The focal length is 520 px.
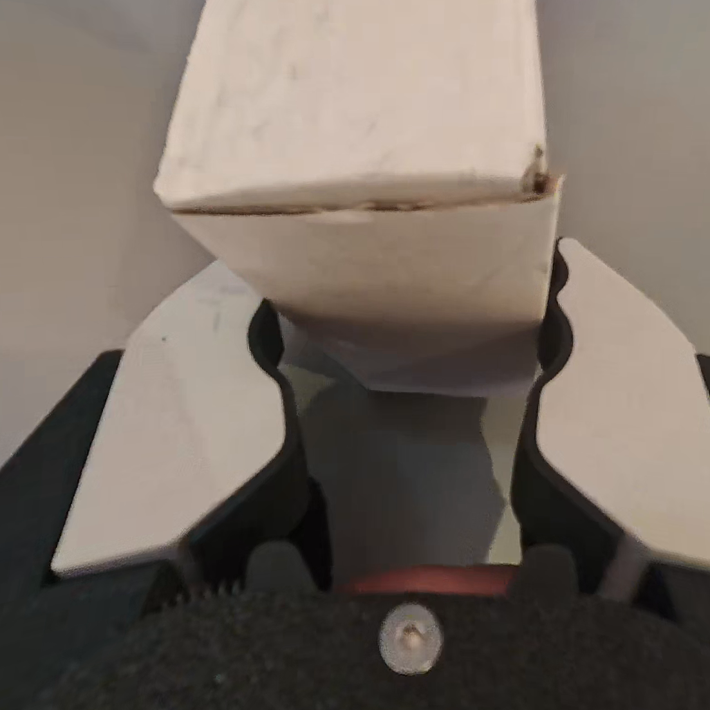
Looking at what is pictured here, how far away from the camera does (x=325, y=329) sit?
11.0 centimetres

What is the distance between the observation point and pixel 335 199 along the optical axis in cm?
6.5

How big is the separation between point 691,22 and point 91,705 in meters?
0.330

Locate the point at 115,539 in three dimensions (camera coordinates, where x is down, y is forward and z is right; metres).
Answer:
(0.020, 0.069, -0.027)

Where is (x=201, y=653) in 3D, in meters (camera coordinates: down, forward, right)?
(0.026, 0.055, -0.014)

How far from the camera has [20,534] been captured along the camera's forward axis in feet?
0.232

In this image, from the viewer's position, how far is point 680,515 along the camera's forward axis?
6.3cm

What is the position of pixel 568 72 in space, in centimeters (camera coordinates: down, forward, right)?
(-13.0, 21.0, 9.8)

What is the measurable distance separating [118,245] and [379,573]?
0.419 feet

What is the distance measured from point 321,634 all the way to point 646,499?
0.138 ft

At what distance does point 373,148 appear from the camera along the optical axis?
0.201 ft

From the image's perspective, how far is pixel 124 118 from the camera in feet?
0.607

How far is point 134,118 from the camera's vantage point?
0.608 feet

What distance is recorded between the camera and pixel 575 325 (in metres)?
0.091

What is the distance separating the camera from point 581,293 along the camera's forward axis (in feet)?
0.319
